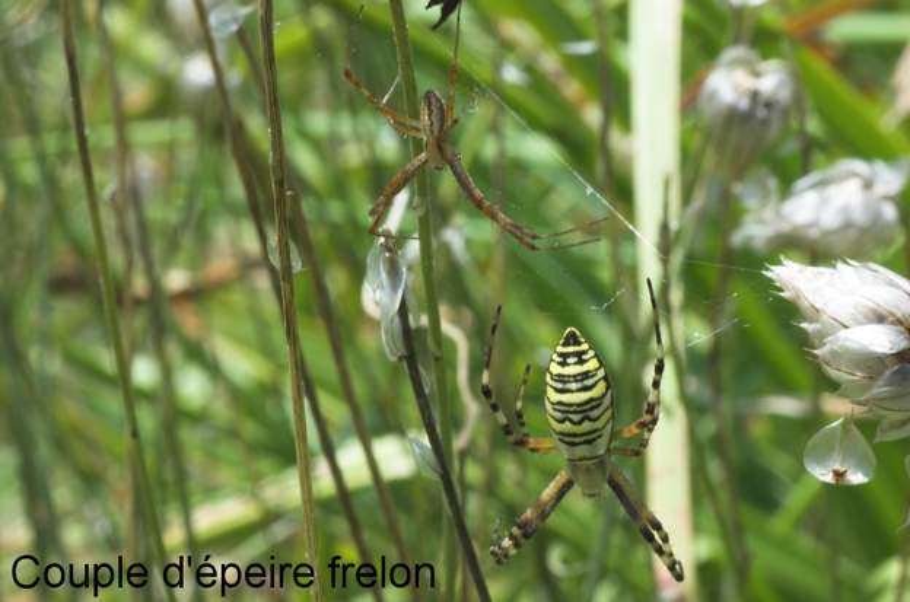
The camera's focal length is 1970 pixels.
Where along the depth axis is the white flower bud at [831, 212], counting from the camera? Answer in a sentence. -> In camera coordinates, the white flower bud at [831, 212] has a depth of 23.1cm.
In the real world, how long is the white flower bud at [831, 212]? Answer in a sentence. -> End to end, the white flower bud at [831, 212] spans about 2.1cm.
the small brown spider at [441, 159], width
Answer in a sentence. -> Measured across, the small brown spider at [441, 159] comes to 1.5cm.
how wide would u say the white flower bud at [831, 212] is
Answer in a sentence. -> The physical width of the white flower bud at [831, 212] comes out to 1.1cm.
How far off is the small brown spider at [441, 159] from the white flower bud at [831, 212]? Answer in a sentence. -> The actual distance between the white flower bud at [831, 212] and the small brown spider at [441, 159] is close to 8.3cm.
